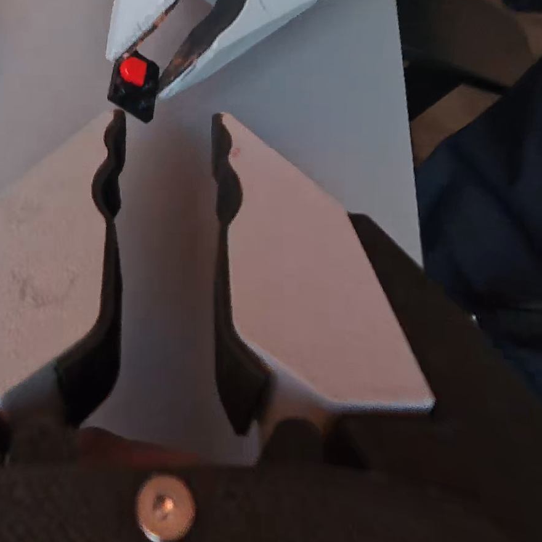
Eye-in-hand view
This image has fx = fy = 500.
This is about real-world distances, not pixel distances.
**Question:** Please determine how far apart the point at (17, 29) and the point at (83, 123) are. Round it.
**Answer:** 2 in

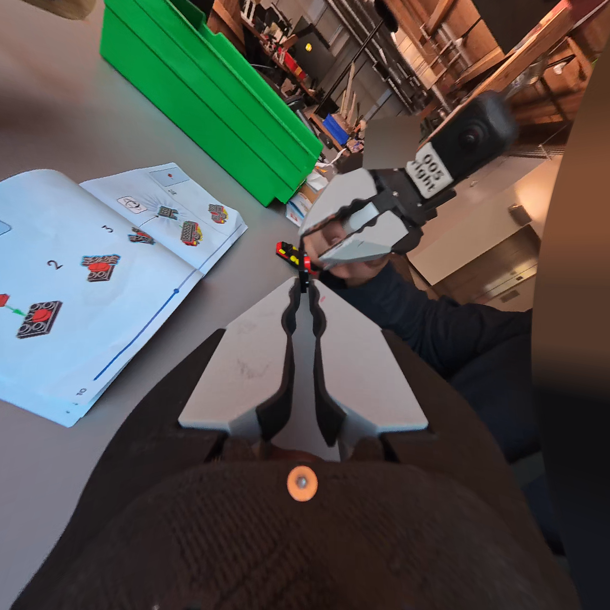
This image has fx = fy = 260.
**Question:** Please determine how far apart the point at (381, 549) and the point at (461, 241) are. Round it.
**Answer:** 220 in

